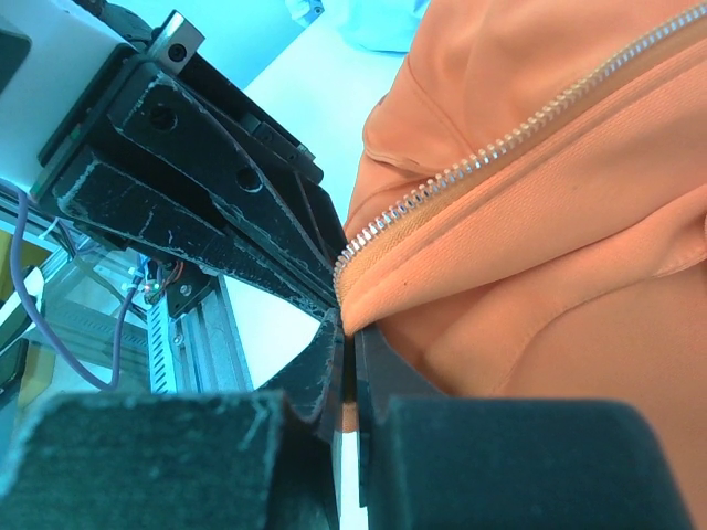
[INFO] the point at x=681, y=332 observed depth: 144 millimeters
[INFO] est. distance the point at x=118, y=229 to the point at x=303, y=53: 551 millimeters
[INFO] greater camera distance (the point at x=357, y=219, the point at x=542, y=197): the point at x=357, y=219
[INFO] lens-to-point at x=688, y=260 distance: 144 millimeters
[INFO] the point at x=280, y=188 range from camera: 180 millimeters
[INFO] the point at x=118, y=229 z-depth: 140 millimeters
